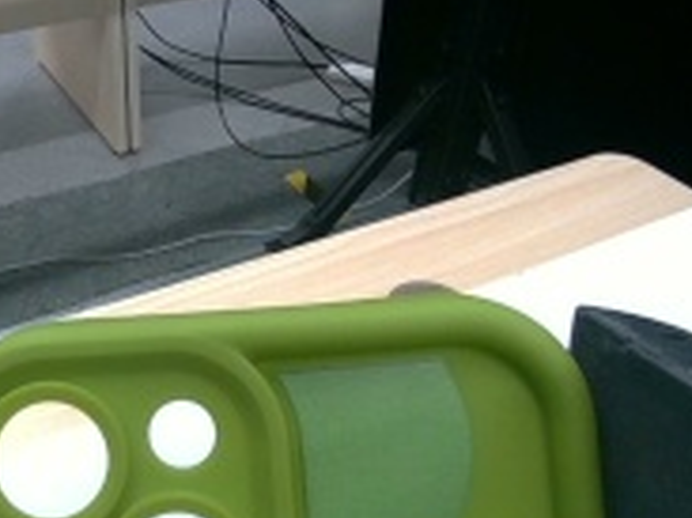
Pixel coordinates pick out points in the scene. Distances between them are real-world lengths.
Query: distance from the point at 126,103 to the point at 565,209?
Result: 1.32 m.
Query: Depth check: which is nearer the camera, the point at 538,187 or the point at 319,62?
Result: The point at 538,187.
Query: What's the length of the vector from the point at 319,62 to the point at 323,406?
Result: 2.15 m.
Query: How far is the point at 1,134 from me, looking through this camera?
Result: 1.81 m.
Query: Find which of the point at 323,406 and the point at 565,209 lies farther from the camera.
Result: The point at 565,209.
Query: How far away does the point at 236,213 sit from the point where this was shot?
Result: 1.65 m.
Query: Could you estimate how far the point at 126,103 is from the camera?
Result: 1.72 m.
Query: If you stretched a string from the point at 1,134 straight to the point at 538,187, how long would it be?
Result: 1.53 m.
